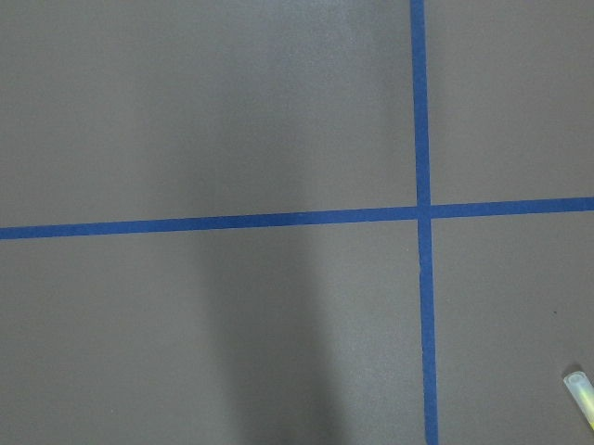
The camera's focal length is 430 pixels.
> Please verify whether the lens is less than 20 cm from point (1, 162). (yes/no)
no
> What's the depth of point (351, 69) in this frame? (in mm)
317 mm
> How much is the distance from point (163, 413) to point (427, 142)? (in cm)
30 cm
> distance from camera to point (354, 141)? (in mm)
321 mm
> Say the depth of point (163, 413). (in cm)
36 cm
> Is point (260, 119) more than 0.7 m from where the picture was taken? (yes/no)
no
